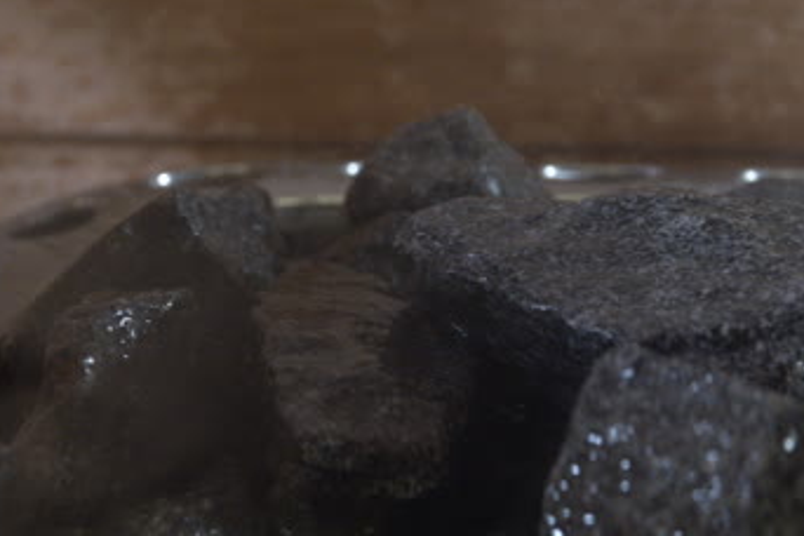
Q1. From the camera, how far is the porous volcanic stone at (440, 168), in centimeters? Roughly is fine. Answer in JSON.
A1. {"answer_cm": 86}

